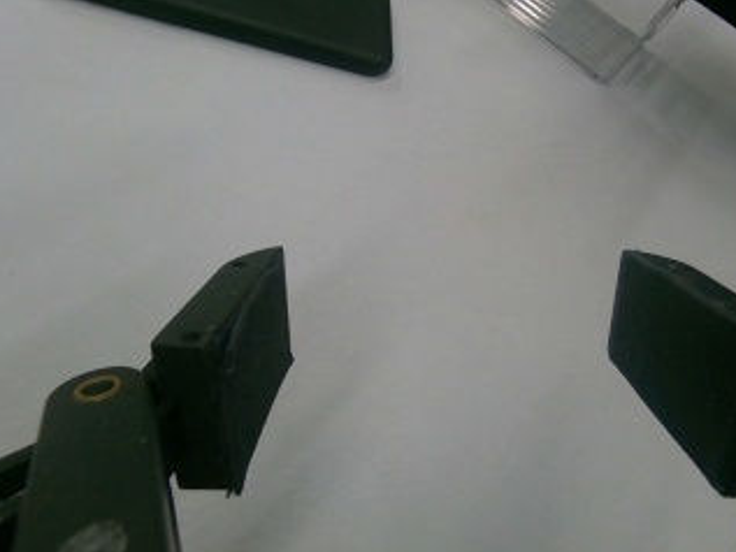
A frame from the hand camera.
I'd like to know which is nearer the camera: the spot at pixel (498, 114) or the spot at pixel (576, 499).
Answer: The spot at pixel (576, 499).
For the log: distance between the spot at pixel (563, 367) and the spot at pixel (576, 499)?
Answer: 1.9 inches.
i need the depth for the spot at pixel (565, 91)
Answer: 11.7 inches.
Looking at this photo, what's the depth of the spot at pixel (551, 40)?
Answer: 12.6 inches.
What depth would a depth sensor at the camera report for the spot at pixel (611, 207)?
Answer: 10.0 inches.
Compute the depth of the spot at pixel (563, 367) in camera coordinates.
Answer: 7.7 inches.
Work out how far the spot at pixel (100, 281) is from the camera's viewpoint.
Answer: 6.4 inches.
